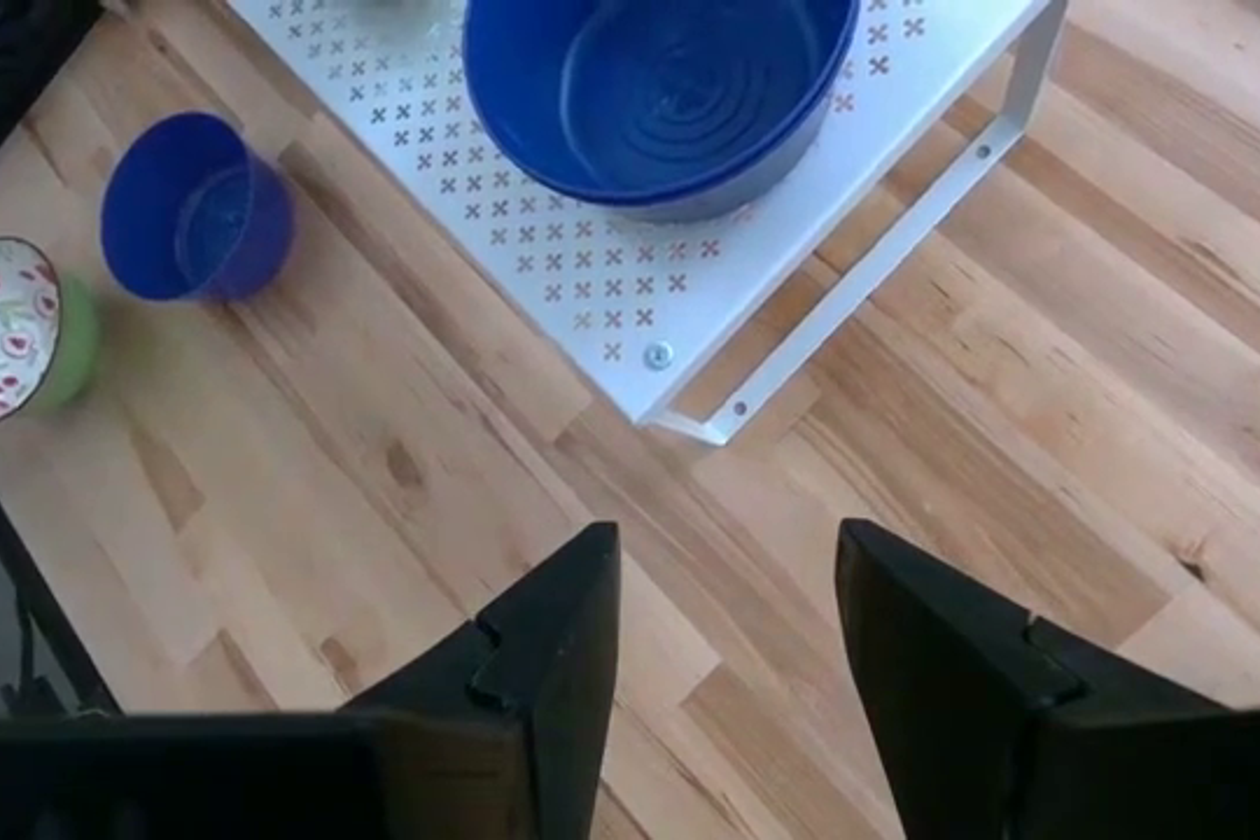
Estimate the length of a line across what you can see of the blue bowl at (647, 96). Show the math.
Physical span ≈ 10.3 cm
Edge pixels: (477, 110), (824, 110)
Apparent span = 824 - 477 = 347 px
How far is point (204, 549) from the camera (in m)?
0.47
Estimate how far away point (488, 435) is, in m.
0.42
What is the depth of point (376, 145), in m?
0.30
